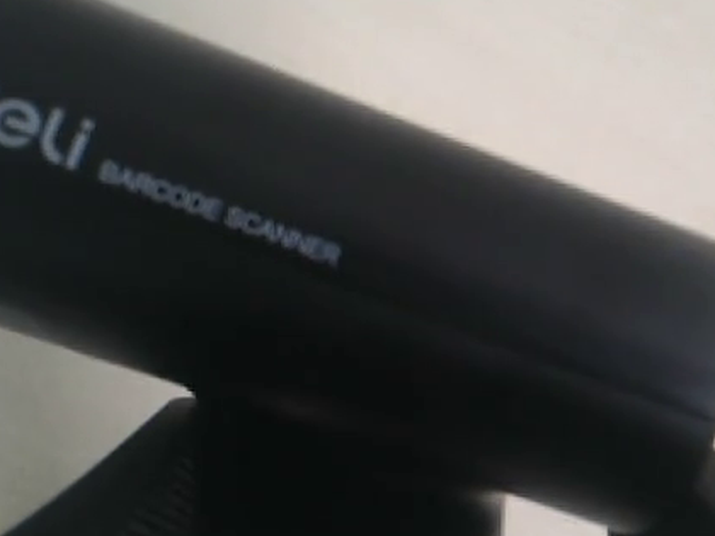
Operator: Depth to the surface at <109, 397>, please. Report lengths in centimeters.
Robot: Estimated at 20.5 cm.
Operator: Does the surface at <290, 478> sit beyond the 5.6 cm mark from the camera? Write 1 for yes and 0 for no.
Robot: 1
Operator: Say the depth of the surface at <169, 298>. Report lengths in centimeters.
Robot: That's 8.6 cm.
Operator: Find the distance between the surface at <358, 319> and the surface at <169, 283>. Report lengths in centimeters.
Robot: Around 1.9 cm.
